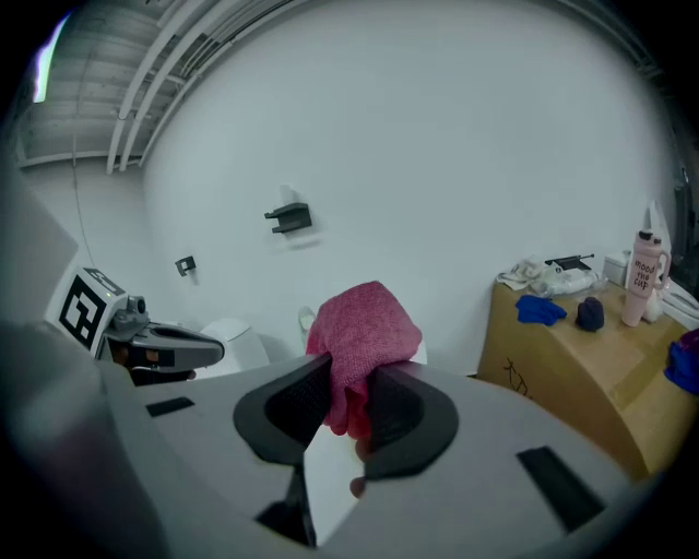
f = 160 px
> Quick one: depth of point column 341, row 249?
25.9 inches.
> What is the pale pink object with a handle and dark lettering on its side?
It is a tumbler with a handle.
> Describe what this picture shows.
A gripper holds a pinkish-red cloth in front of a plain white wall, with another gripper device bearing a black-and-white marker on the left and a cardboard box topped with assorted items on the right.
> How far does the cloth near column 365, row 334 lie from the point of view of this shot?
3.7 inches.
